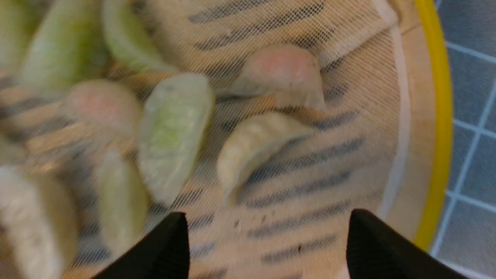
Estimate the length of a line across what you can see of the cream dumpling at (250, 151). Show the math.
Real size ≈ 4.7 cm
Endpoints: (217, 179), (291, 117)
Apparent size = √((291 − 217)² + (179 − 117)²) = 97 px
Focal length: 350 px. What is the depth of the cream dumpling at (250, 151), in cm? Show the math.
Distance from the camera = focal length × real size ÷ apparent size = 350 × 4.7 ÷ 97 = 17.0 cm
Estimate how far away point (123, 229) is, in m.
0.164
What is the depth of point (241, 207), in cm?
17.6
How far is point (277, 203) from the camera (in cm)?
17.5
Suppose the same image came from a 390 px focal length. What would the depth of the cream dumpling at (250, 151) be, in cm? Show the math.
Distance from the camera = focal length × real size ÷ apparent size = 390 × 4.7 ÷ 97 = 18.9 cm
